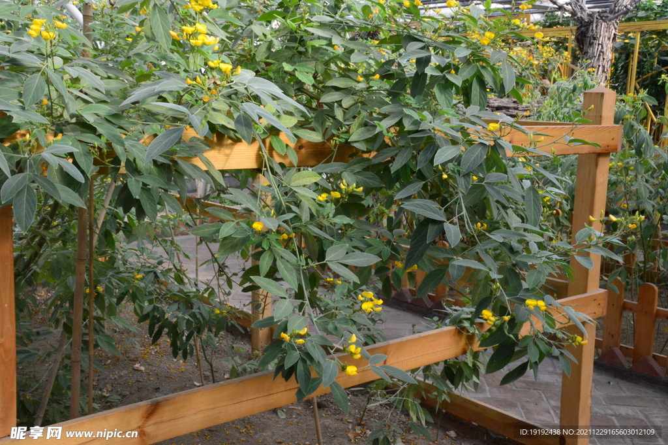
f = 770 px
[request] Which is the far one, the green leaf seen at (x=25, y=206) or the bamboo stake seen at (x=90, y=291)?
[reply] The bamboo stake
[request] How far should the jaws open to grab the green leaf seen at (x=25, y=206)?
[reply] 0.05 metres
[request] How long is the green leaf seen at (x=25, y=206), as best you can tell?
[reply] 0.10 metres
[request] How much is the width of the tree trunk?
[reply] 0.22 metres
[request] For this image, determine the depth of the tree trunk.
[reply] 4.59 metres
